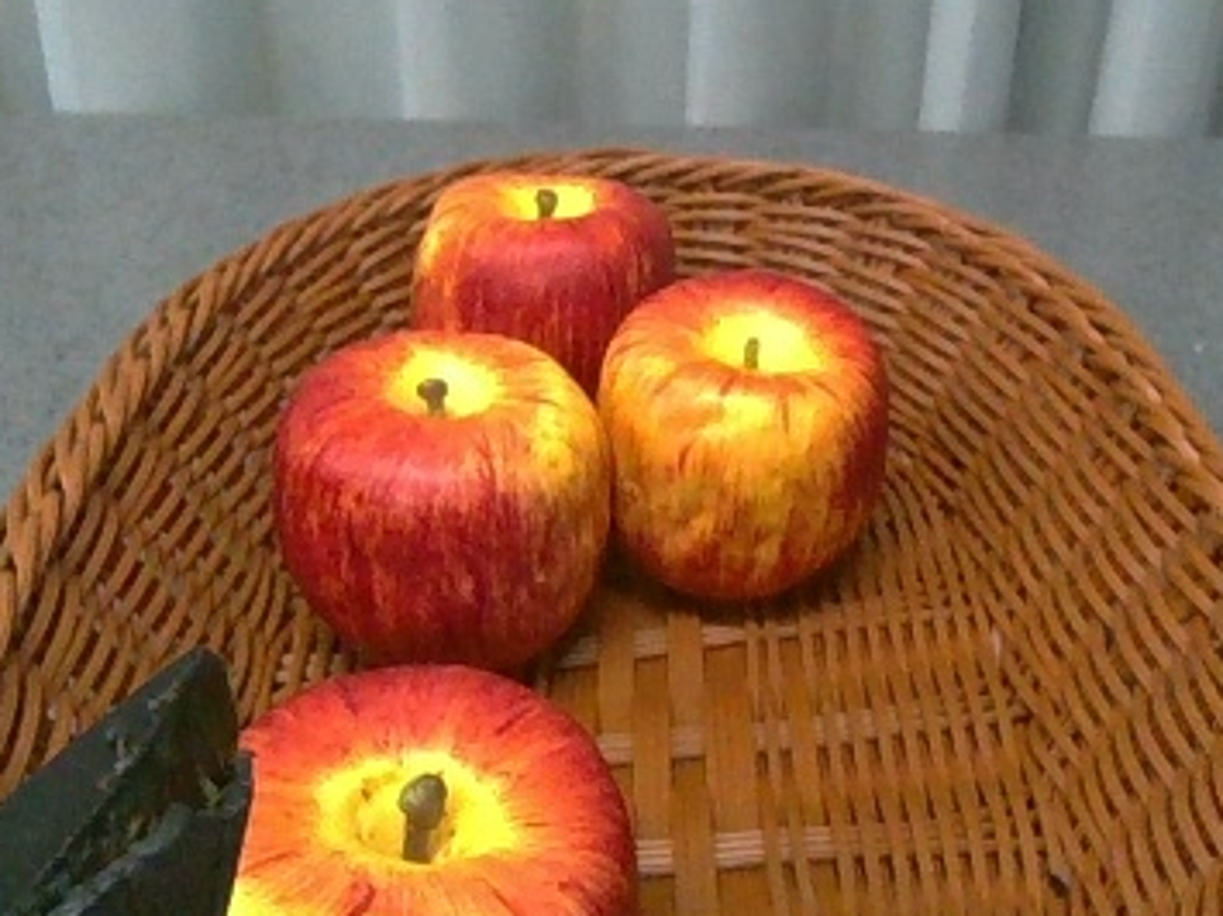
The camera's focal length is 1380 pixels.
Prompt: If I want to set a napkin beside the red apple at (439, 456) on the side facing the glossy red-and-yellow apple at (745, 380), which side of the red apple at (439, 456) is that in the image, right or left?
Response: Right

Prompt: If the glossy red-and-yellow apple at (745, 380) and the red apple at (439, 456) traded places in a tray, with the glossy red-and-yellow apple at (745, 380) moving to where the red apple at (439, 456) is, which way in the image would the glossy red-and-yellow apple at (745, 380) move, right or left?
Response: Left

Prompt: Hit the brown wicker basket at (1021, 897) from its left side, as seen in the image: would it move toward the picture's middle?
Response: No

